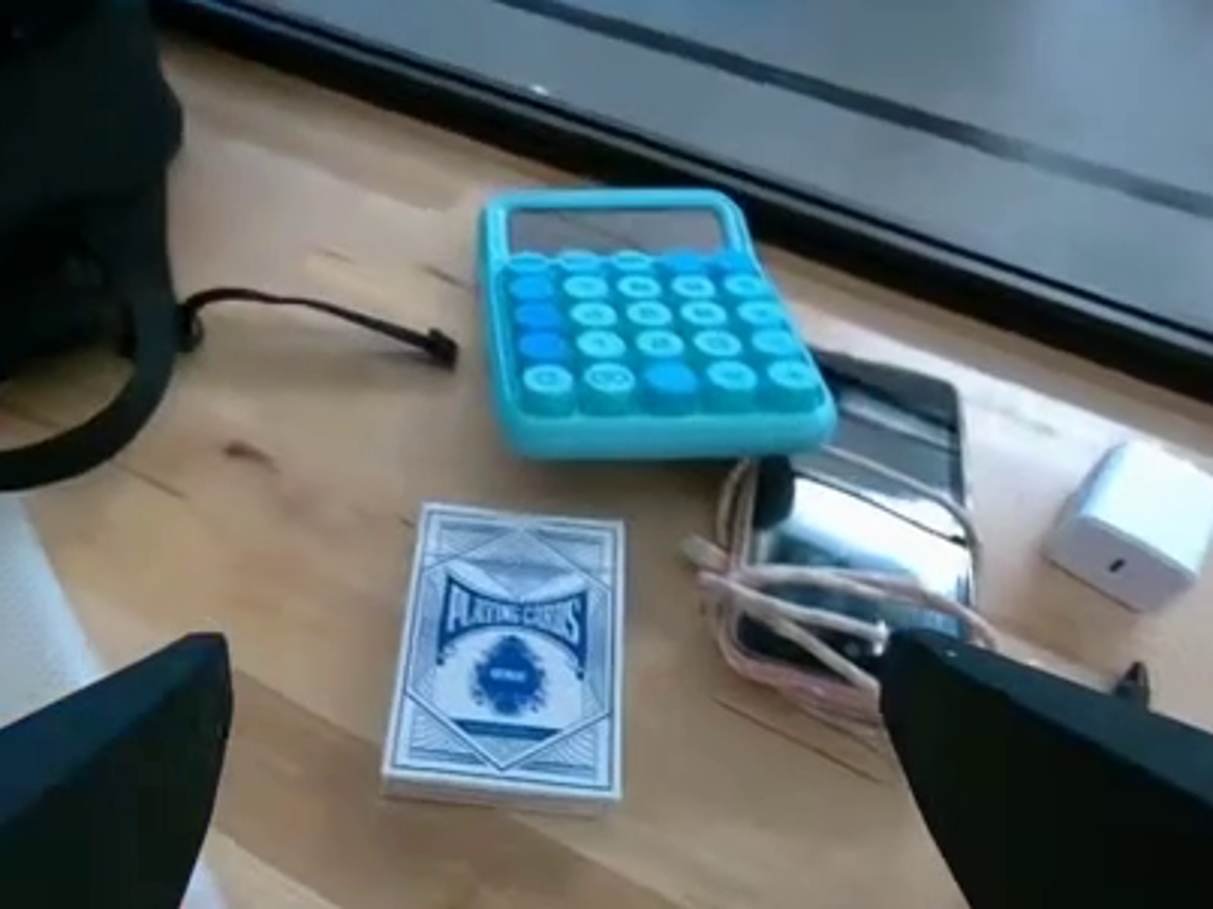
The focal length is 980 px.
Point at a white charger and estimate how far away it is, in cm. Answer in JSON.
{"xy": [1139, 525], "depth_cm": 31.2}
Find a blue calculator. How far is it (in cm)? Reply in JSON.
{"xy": [651, 326], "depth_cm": 33.3}
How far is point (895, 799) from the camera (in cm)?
28.6
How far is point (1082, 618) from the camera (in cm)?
32.3
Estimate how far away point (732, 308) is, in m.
0.35
